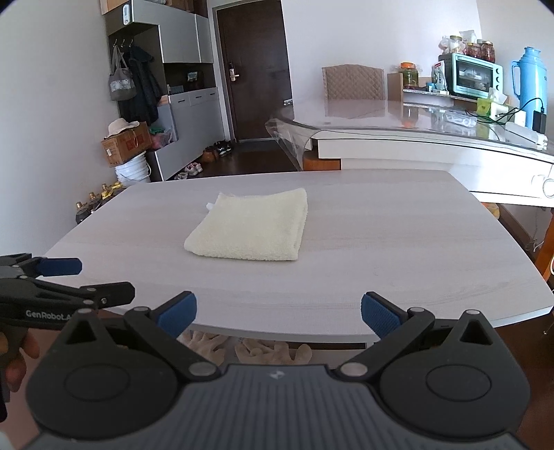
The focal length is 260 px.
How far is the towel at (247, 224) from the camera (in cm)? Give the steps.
Actual size ~ 14.6 cm
Endpoints: (198, 224), (305, 224)
Size in the image = 305 - 198 = 107 px
Distance = focal length * actual size / size in the image = 260 * 14.6 / 107 = 35.5 cm
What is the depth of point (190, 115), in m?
2.560
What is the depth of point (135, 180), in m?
1.940
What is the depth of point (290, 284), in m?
0.255
